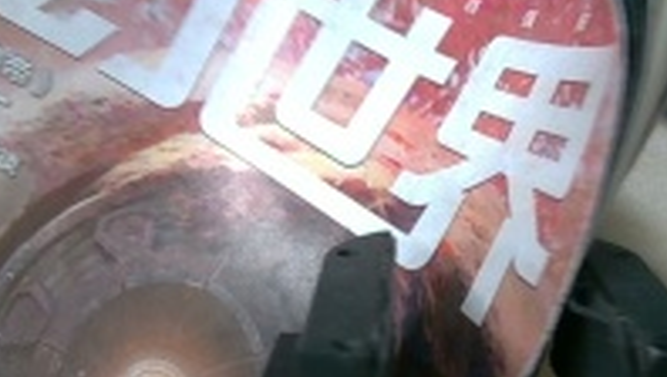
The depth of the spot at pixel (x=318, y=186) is 4.7 in.
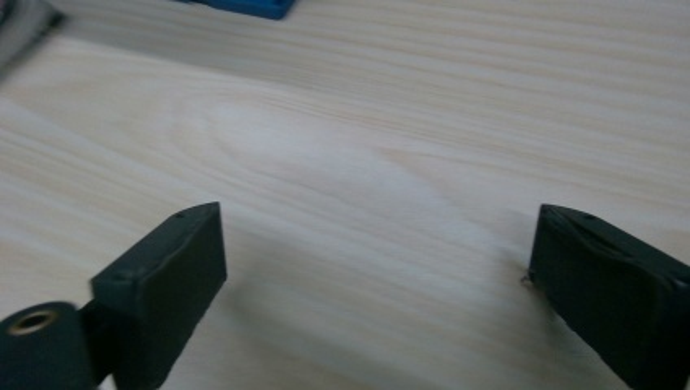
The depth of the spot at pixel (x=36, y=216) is 4.8 in.
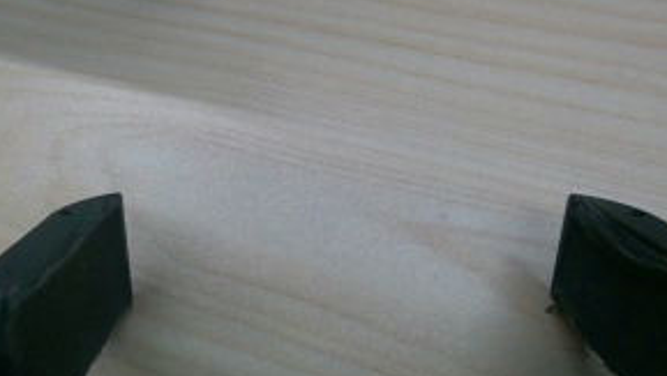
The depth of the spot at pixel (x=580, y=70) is 5.3 in.
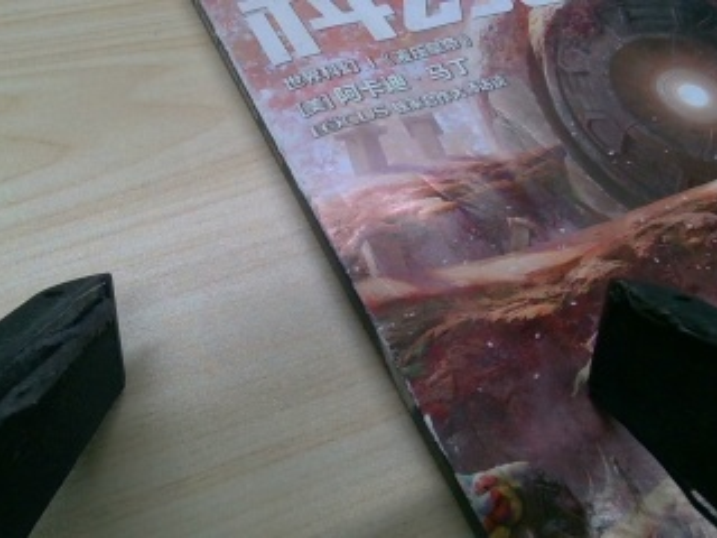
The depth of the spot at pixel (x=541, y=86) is 6.1 in.
